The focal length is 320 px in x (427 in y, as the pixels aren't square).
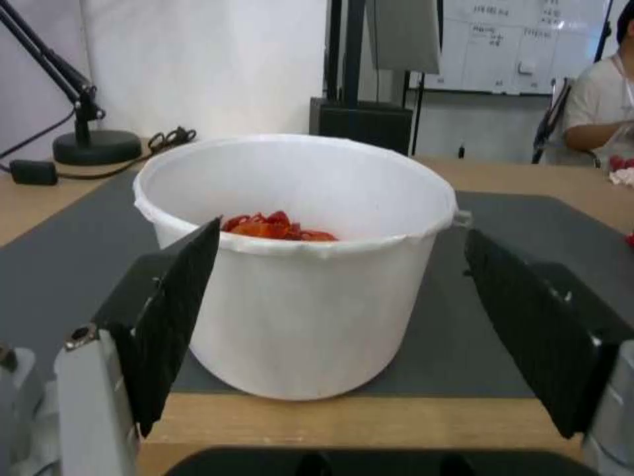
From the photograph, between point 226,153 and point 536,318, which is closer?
point 536,318

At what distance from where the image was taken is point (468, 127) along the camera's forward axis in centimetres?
287.9

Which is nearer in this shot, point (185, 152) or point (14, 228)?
point (185, 152)

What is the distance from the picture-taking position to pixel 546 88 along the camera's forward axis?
8.658 ft

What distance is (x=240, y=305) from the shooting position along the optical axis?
179mm

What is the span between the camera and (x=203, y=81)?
73.7 centimetres

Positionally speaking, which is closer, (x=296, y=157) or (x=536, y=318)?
(x=536, y=318)

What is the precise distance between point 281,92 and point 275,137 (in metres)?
0.446

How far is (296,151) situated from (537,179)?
2.034ft

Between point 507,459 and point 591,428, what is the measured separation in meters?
0.045

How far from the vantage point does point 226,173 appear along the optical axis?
0.315m

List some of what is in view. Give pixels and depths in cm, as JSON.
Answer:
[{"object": "bowl", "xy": [298, 291], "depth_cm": 17.1}]

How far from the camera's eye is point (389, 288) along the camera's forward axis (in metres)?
0.183

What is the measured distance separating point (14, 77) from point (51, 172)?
1.273 feet

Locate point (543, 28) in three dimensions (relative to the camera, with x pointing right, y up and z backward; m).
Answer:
(1.809, 1.259, -2.519)

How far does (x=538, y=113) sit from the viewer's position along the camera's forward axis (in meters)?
2.854

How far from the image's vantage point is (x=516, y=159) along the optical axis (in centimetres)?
298.0

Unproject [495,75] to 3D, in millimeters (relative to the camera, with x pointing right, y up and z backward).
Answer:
(1464, 1005, -2593)
